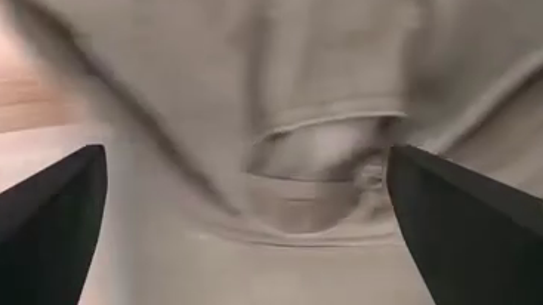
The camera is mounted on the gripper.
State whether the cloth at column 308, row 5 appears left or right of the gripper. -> right
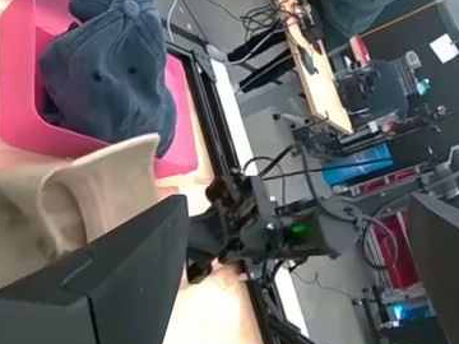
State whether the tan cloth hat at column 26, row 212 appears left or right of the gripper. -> left
